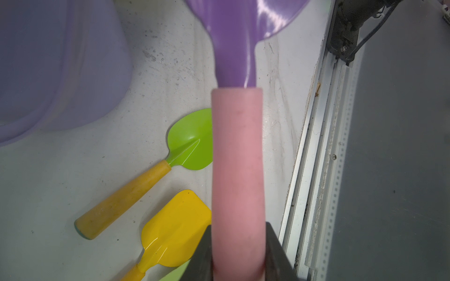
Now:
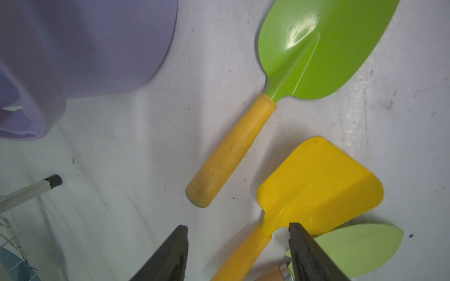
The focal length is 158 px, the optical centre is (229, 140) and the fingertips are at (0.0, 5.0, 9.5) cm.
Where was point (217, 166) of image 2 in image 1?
[116, 202]
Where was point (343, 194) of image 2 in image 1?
[200, 229]
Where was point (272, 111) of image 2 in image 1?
[167, 171]
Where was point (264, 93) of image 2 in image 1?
[165, 160]
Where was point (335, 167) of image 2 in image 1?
[197, 210]
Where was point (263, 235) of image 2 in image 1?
[137, 272]
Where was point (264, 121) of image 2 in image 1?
[161, 176]
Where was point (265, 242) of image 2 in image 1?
[138, 279]
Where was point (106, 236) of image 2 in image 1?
out of view
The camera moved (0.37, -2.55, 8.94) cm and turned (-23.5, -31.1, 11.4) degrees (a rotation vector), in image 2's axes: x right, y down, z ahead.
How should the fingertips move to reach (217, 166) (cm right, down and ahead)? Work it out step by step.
Same point in image 1: (116, 202)
Lens distortion: small, but non-square pixels can throw off triangulation
Depth by eye ≈ 12.4 cm
Right of the camera = (x − centre x) × depth ÷ focal length = (217 − 229) × 12.4 ÷ 158 = -0.9 cm
Down from the camera = (y − centre y) × depth ÷ focal length = (166 − 140) × 12.4 ÷ 158 = 2.0 cm
Offset = (right, down, depth) − fingertips = (-0.9, 2.0, 12.4) − (0.0, 5.0, 9.5) = (-0.9, -3.0, 2.9) cm
Would closing now pinch that exact spot? no
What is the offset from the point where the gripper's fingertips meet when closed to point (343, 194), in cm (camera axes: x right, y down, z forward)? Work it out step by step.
Same point in image 1: (200, 229)
Lens distortion: small
With the camera's turn undone = (200, 229) rotated by (23.5, 31.1, -11.4) degrees = (299, 154)
Parallax in x = 299 − 343 = -44 px
Pixels from centre = 299 − 229 = 70 px
Depth = (focal length × move right − pixels from centre × move ahead) ÷ parallax = (158 × 0.37 − 70 × 8.94) ÷ (-44) = (58.46 − 625.8) ÷ (-44) = -567.34 ÷ (-44) = 12.9 cm
Right of the camera ≈ 9.4 cm
Down from the camera ≈ 4.1 cm
Offset = (right, down, depth) − fingertips = (9.4, 4.1, 12.9) − (0.0, 5.0, 9.5) = (9.4, -0.9, 3.4) cm
Would closing now pinch that exact spot? no
